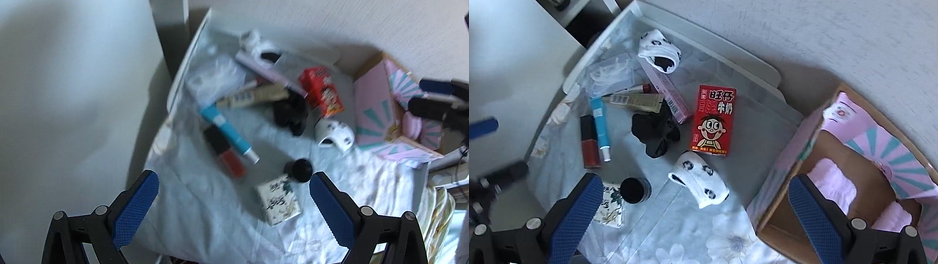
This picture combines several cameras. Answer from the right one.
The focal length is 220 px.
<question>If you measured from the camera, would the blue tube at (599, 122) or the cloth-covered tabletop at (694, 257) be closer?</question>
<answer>the cloth-covered tabletop</answer>
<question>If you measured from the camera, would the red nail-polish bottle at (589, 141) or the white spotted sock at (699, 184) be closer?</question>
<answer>the white spotted sock</answer>
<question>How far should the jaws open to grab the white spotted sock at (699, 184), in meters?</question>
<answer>0.039 m</answer>
